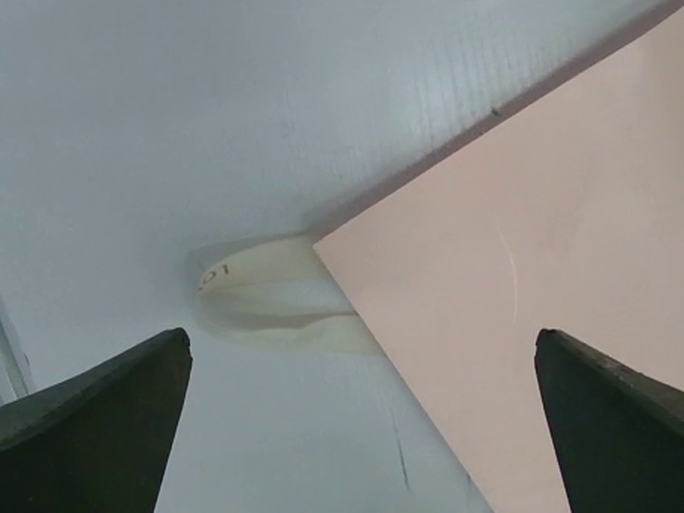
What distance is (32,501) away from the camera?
0.081m

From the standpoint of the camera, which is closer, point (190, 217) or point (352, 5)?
point (352, 5)

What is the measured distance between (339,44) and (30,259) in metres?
0.206

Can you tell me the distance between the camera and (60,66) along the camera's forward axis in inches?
12.08

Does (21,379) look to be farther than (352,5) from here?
Yes

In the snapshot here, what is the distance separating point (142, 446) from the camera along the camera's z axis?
119mm

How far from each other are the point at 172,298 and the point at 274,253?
6.5 cm

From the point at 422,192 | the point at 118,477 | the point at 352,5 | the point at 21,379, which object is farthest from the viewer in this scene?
the point at 21,379

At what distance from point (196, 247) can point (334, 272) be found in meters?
0.078

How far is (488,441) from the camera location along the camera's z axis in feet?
1.209

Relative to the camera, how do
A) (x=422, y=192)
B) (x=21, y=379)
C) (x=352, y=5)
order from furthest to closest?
1. (x=21, y=379)
2. (x=422, y=192)
3. (x=352, y=5)

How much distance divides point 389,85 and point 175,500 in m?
0.287

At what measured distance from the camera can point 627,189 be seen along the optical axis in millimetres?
325

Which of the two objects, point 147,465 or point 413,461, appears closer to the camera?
point 147,465

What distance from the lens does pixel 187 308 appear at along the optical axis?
34.2 centimetres

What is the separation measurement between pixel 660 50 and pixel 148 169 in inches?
11.05

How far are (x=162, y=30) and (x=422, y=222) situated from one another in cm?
16.8

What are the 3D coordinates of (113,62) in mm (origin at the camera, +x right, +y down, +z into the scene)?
(-117, -99, 307)

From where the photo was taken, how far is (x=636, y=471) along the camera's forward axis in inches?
3.55

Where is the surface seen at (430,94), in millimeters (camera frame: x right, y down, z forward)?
(47, -86, 312)

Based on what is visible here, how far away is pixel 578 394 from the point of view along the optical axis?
4.55 inches

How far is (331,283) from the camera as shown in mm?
339

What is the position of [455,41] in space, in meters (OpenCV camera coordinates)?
(0.059, -0.112, 0.305)
